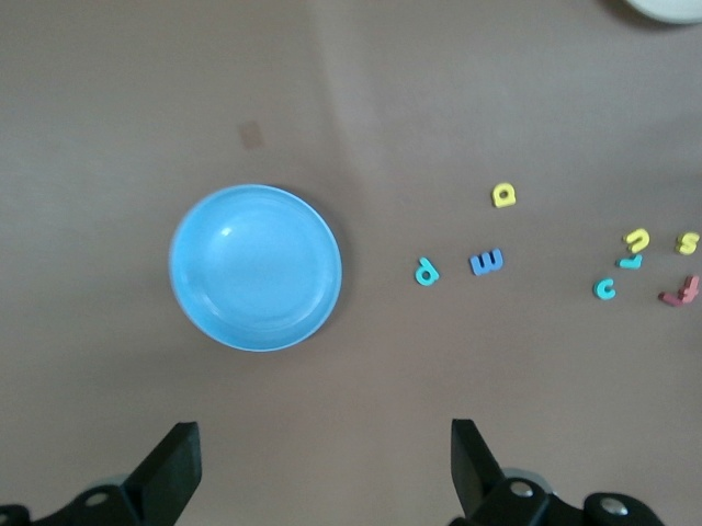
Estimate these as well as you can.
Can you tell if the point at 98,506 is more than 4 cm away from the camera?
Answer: yes
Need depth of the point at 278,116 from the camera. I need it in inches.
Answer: 18.9 in
